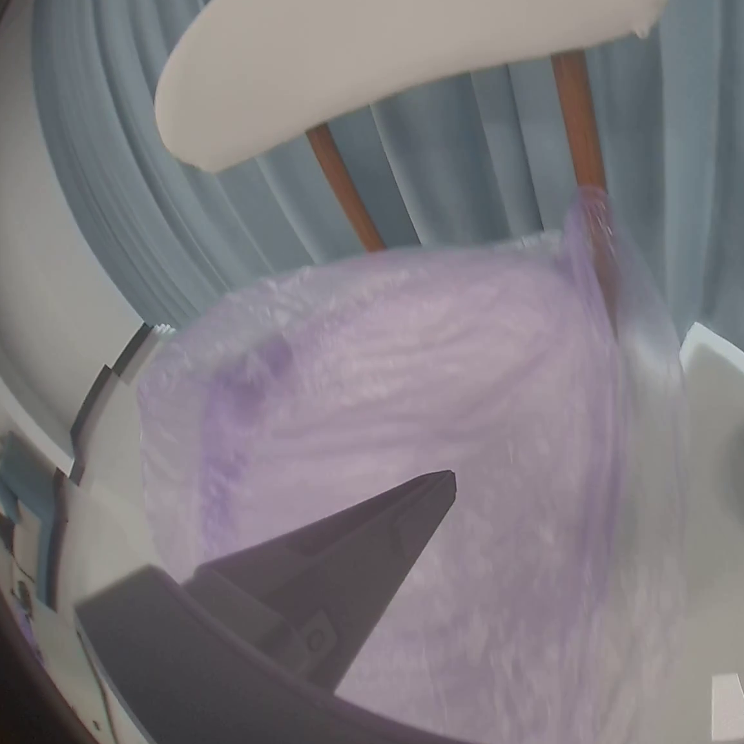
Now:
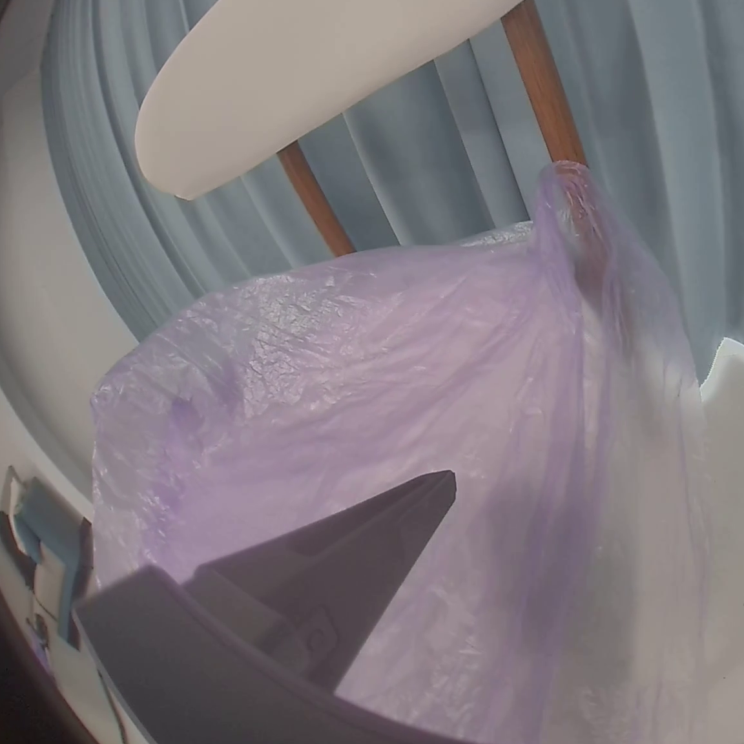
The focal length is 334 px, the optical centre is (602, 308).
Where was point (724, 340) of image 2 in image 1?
[695, 325]
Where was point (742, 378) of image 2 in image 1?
[707, 362]
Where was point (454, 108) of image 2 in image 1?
[479, 98]
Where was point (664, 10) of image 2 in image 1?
[690, 35]
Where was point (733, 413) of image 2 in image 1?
[696, 394]
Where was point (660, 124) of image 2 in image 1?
[669, 143]
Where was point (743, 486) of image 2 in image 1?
[700, 463]
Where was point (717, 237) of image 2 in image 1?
[702, 239]
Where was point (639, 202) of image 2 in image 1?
[637, 200]
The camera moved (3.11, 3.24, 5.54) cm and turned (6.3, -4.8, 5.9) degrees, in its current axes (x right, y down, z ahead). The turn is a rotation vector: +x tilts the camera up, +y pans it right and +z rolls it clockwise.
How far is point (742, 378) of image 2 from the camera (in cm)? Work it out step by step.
In image 1: (707, 362)
Lens distortion: too large to triangulate
Depth by eye: about 62.5 cm
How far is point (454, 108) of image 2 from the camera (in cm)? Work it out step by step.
In image 1: (479, 98)
Lens distortion: too large to triangulate
Depth by eye: about 33.8 cm
